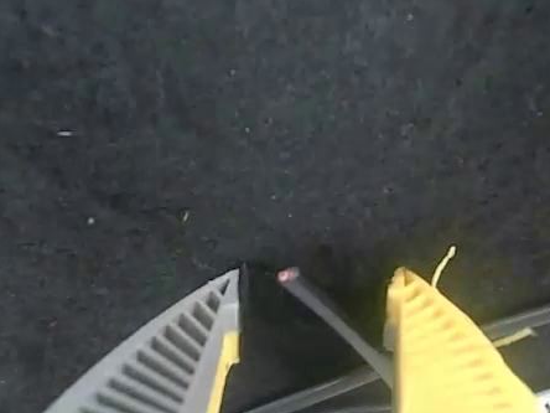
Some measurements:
Operator: Work out how far the point at (465, 86) is from the camera's viewpoint.
Robot: About 0.10 meters.
Operator: Work out how far the point at (146, 189) is from the camera's viewpoint.
Robot: About 0.12 meters.
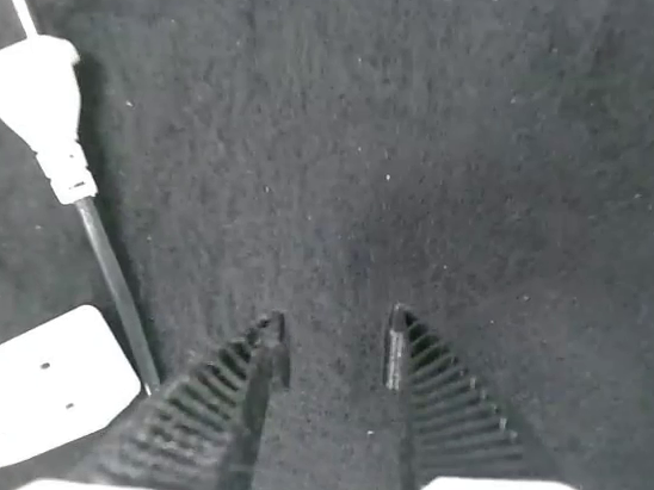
Operator: Work out how far the point at (333, 434) is from the camera's viewpoint.
Robot: About 0.15 meters.
Operator: Work out how far the point at (42, 132) is from the camera's viewpoint.
Robot: About 0.14 meters.
